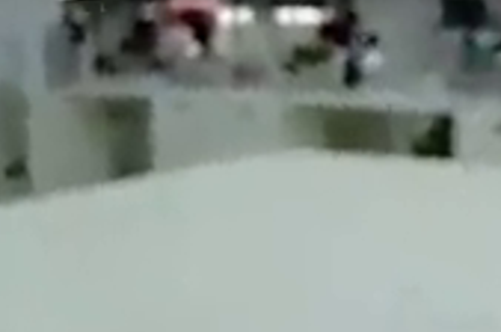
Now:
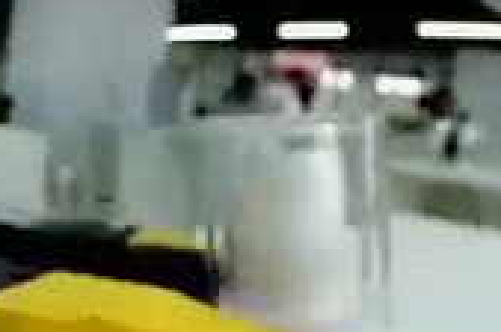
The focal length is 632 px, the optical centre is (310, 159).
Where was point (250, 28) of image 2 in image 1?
out of view
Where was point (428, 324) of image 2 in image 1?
[300, 261]
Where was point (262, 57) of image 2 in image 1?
[158, 3]
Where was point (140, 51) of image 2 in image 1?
[35, 12]
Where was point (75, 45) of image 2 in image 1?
out of view
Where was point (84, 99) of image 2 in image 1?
out of view
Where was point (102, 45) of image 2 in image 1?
out of view
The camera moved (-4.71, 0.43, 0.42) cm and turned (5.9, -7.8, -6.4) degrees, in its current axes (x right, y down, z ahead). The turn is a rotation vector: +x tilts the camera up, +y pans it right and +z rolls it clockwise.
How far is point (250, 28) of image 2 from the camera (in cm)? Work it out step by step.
Match in image 1: out of view, so can't triangulate
Depth ≈ 509.0 cm
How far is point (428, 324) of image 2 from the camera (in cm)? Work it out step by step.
Match in image 1: (300, 261)
Lens distortion: too large to triangulate
Depth ≈ 49.0 cm
